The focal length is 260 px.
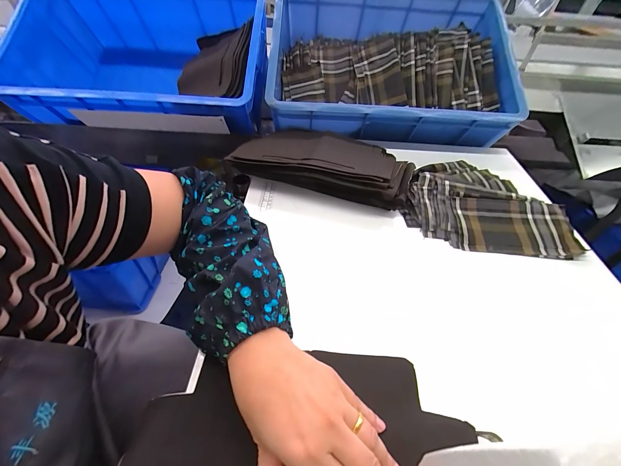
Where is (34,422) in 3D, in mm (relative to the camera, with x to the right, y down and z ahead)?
(-212, 146, 204)

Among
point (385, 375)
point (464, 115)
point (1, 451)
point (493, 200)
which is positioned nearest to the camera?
point (1, 451)

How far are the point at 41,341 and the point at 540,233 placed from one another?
60.3cm

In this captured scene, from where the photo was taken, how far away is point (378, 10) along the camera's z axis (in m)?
0.623

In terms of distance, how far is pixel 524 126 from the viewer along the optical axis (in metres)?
1.692

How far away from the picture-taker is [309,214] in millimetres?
456

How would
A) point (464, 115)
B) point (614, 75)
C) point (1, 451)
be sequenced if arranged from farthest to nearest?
1. point (614, 75)
2. point (464, 115)
3. point (1, 451)

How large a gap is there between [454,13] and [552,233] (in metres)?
0.622

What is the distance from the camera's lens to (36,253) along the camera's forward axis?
0.635 ft

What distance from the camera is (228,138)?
1.923 feet

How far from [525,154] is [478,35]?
4.744 feet

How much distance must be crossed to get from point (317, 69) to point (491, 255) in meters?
0.505

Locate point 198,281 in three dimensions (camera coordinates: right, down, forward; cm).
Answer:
(-11.2, 4.8, 26.6)

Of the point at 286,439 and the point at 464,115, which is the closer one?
the point at 286,439

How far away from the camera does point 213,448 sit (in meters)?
0.225

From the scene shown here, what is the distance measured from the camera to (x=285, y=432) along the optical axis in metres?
0.189

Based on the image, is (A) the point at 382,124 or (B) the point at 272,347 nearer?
(B) the point at 272,347

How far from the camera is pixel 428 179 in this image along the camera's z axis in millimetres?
446

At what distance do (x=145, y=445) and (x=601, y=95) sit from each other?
1.265m

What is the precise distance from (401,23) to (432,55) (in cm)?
21.8

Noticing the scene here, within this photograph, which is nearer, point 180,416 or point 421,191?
point 180,416

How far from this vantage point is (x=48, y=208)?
19.6 centimetres

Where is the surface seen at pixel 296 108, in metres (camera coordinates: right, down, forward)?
(-0.027, -0.244, 0.521)
